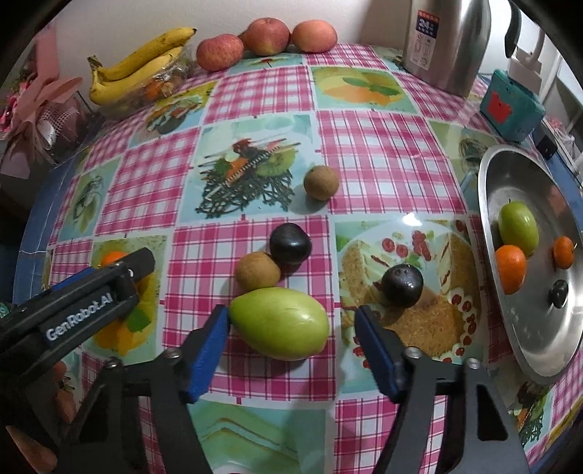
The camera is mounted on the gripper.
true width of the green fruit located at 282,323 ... 0.048 metres
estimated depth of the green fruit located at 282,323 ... 0.099 metres
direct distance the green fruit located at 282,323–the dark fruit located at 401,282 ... 0.069 metres
